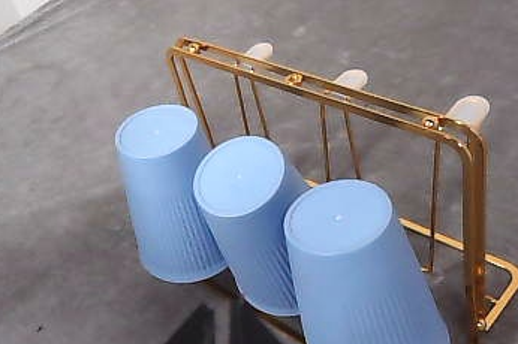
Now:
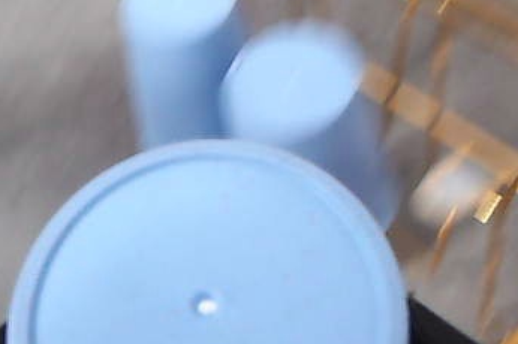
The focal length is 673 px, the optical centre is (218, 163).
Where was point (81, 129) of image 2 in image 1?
[90, 263]
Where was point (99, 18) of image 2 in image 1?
[97, 173]
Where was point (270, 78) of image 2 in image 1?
[225, 174]
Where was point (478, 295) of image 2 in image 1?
hidden
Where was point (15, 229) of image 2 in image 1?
out of view
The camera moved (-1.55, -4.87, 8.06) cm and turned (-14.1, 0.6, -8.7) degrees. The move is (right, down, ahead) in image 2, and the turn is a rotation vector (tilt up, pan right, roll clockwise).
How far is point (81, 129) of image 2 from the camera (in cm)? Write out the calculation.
Match in image 1: (90, 263)
Lens distortion: small
Without the rotation = (90, 263) rotated by (14.1, -0.6, 8.7) degrees = (82, 76)
Shift in y = 76 - 129 = -53 px
Pixels from centre = 76 - 163 = -87 px
Depth = (focal length * move down - pixels from centre * move ahead) / shift = (673 * (-4.87) - (-87) * 8.06) / (-53) = (-3277.51 - (-701.22)) / (-53) = -2576.29 / (-53) = 48.6 cm
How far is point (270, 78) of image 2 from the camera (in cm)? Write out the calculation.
Match in image 1: (225, 174)
Lens distortion: small
Without the rotation = (225, 174) rotated by (14.1, -0.6, 8.7) degrees = (229, 7)
Shift in y = 7 - 78 = -71 px
Pixels from centre = 7 - 163 = -156 px
Depth = (focal length * move down - pixels from centre * move ahead) / shift = (673 * (-4.87) - (-156) * 8.06) / (-71) = (-3277.51 - (-1257.36)) / (-71) = -2020.15 / (-71) = 28.5 cm
